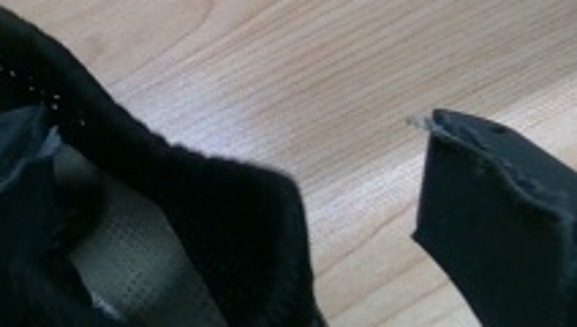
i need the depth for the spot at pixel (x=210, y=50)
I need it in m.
0.199 m
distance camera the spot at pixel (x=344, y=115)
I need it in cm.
19.6 cm
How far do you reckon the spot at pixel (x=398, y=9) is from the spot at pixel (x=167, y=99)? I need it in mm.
88 mm
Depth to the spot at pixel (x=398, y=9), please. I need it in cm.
21.4 cm
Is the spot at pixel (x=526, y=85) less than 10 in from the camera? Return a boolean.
true
